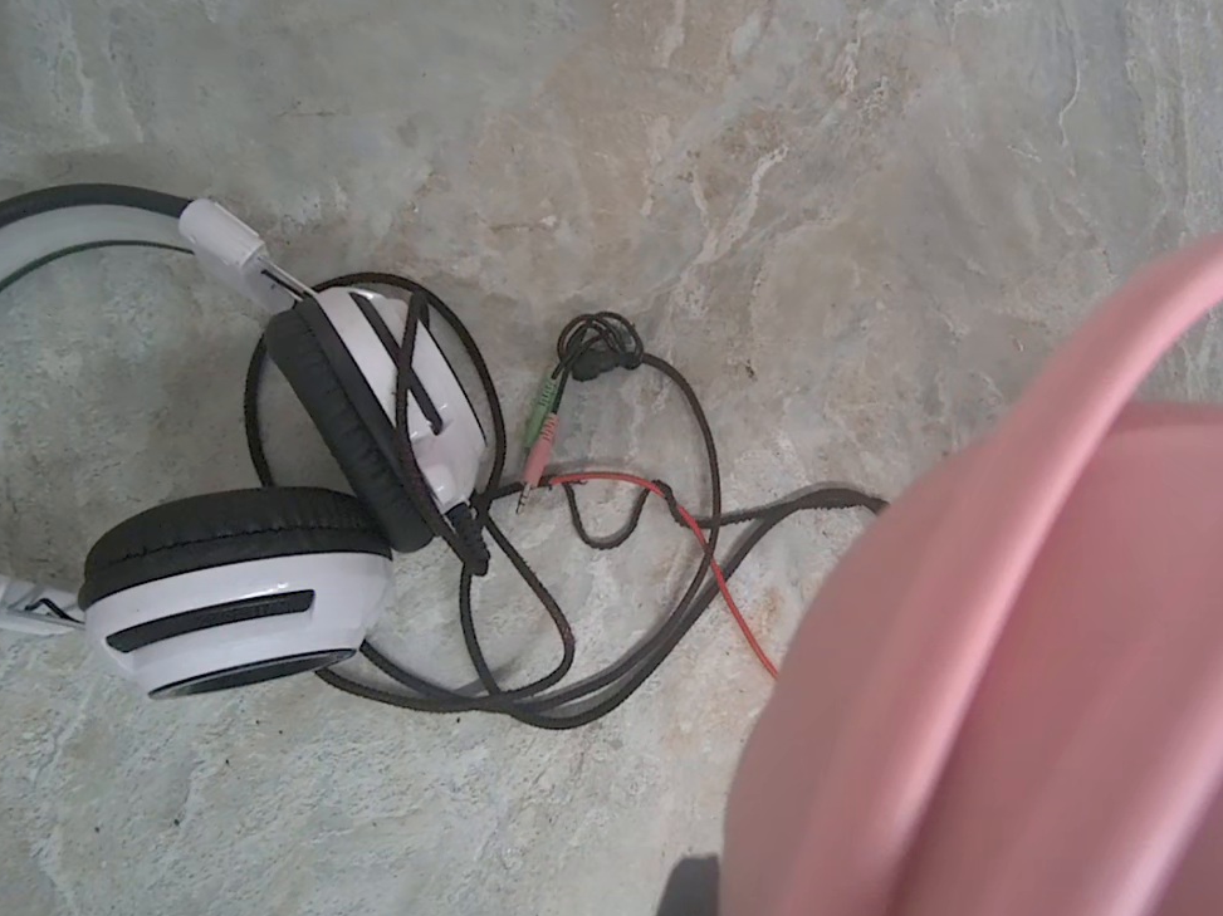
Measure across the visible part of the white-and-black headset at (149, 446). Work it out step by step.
Real size ~ 15.7 cm
Edges: (85, 632), (231, 213)
Size in the image = sqrt((231 - 85)**2 + (632 - 213)**2) = 444 px
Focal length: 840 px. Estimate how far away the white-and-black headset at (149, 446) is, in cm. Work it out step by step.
Depth = focal length * real size / size in the image = 840 * 15.7 / 444 = 29.7 cm
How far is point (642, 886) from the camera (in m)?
0.385
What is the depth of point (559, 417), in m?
0.421
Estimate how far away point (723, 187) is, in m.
0.480
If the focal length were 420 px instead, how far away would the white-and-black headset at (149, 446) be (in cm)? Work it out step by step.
Depth = focal length * real size / size in the image = 420 * 15.7 / 444 = 14.9 cm
